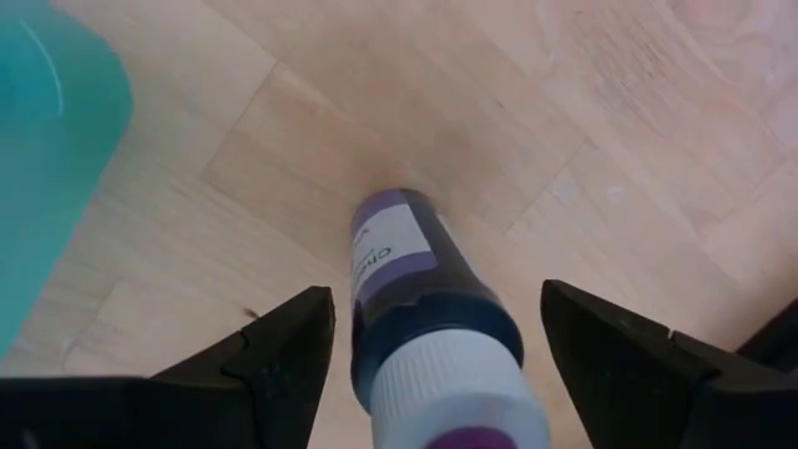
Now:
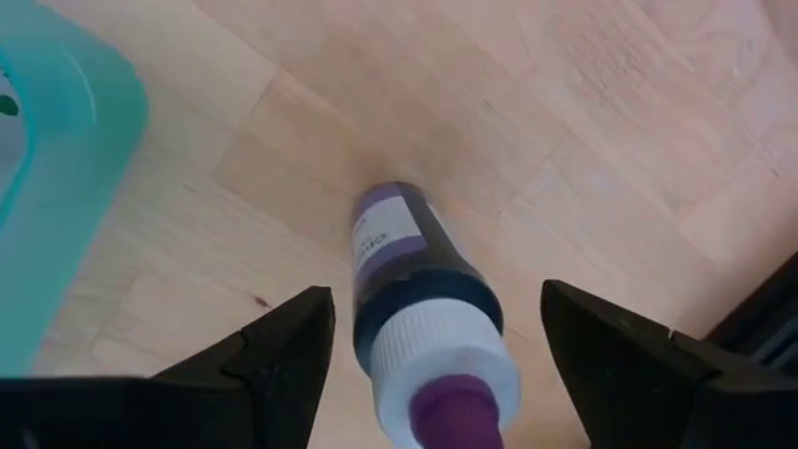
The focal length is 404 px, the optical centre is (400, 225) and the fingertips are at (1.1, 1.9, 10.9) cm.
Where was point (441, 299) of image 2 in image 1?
[454, 330]
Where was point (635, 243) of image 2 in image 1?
[654, 260]
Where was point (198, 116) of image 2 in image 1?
[188, 112]
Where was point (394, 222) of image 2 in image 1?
[400, 235]
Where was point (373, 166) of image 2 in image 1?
[376, 170]
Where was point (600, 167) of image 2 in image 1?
[619, 178]
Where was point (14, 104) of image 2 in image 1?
out of view
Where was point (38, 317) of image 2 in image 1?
[7, 324]
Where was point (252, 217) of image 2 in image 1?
[245, 223]
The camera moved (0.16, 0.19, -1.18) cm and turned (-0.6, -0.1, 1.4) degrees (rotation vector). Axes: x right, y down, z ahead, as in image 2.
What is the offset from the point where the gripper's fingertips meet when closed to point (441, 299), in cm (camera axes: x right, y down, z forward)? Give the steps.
Same point in image 1: (454, 330)
Lens distortion: small
Without the rotation = (454, 330) rotated by (0.6, 0.1, -1.4) degrees = (457, 324)
Shift in y = 324 - 299 = 25 px
Pixels from centre = 324 - 225 = 99 px
Depth = (focal length * move down - pixels from centre * move ahead) / shift = (404 * 0.19 - 99 * (-1.18)) / 25 = (76.76 - (-116.82)) / 25 = 193.58 / 25 = 7.7 cm
Right of the camera = (x - centre x) * depth / focal length = (441 - 400) * 7.7 / 404 = 0.8 cm
Down from the camera = (y - centre y) * depth / focal length = (299 - 225) * 7.7 / 404 = 1.4 cm
Offset = (right, down, depth) - fingertips = (0.8, 1.4, 7.7) - (1.1, 1.9, 10.9) = (-0.3, -0.5, -3.2) cm
Would closing now pinch that exact spot? maybe
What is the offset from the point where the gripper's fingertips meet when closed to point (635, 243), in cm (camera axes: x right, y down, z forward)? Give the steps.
Same point in image 1: (654, 260)
Lens distortion: small
Without the rotation = (654, 260) rotated by (0.6, 0.1, -1.4) degrees = (656, 250)
Shift in x = 656 - 635 = 21 px
Pixels from centre = 656 - 400 = 256 px
Depth = (focal length * move right - pixels from centre * move ahead) / shift = (404 * 0.16 - 256 * (-1.18)) / 21 = (64.64 - (-302.08)) / 21 = 366.72 / 21 = 17.5 cm
Right of the camera = (x - centre x) * depth / focal length = (635 - 400) * 17.5 / 404 = 10.2 cm
Down from the camera = (y - centre y) * depth / focal length = (243 - 225) * 17.5 / 404 = 0.8 cm
Offset = (right, down, depth) - fingertips = (10.2, 0.8, 17.5) - (1.1, 1.9, 10.9) = (9.1, -1.1, 6.6) cm
Would closing now pinch that exact spot? no
